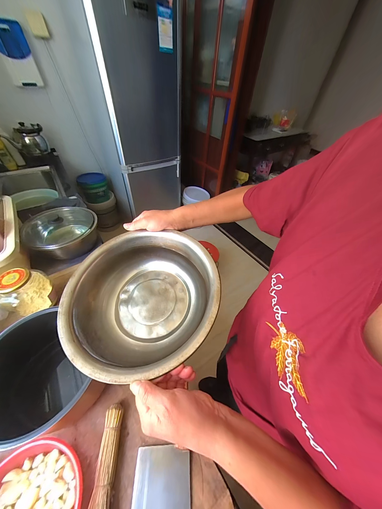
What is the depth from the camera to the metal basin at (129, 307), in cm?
33.7
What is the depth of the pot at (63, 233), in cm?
75.2
